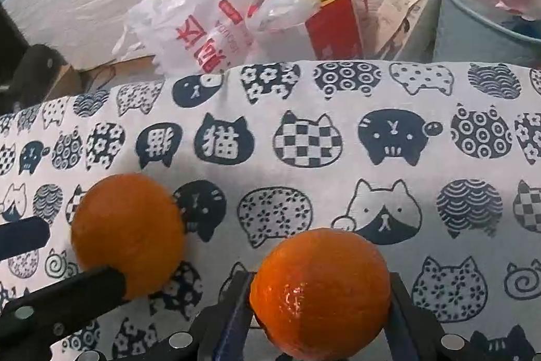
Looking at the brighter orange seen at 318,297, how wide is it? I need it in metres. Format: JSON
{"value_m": 0.043}
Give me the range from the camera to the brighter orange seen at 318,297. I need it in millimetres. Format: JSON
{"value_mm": 88}
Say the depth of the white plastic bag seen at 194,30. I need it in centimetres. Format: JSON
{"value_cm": 52.1}
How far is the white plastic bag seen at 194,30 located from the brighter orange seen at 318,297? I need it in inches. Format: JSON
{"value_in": 23.8}
